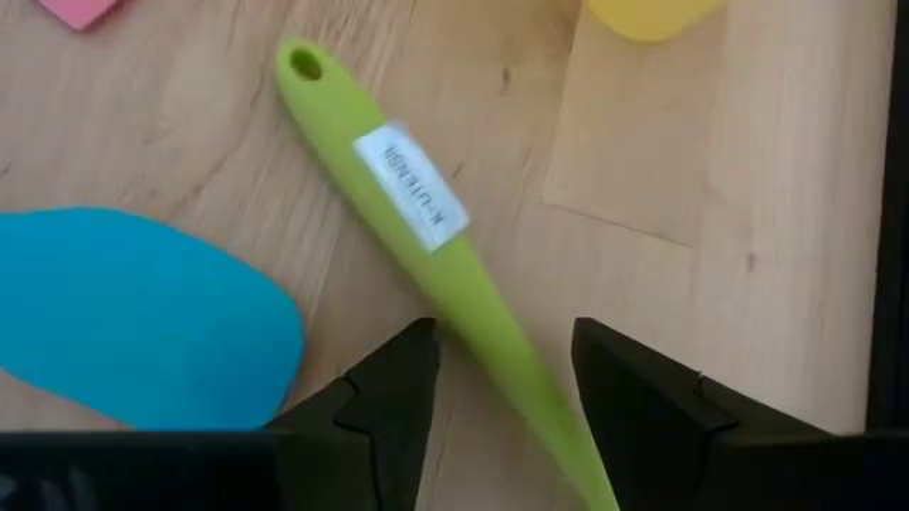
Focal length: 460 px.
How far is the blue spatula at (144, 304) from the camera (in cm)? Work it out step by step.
Physical size: about 3.4 cm
Edge pixels: (107, 415), (170, 228)
Size in pixels = sqrt((170 - 107)^2 + (415 - 228)^2) = 197 px
Distance = focal length * physical size / size in pixels = 460 * 3.4 / 197 = 7.9 cm
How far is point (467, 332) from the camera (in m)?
0.093
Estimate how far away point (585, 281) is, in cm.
10.4
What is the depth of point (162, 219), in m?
0.087
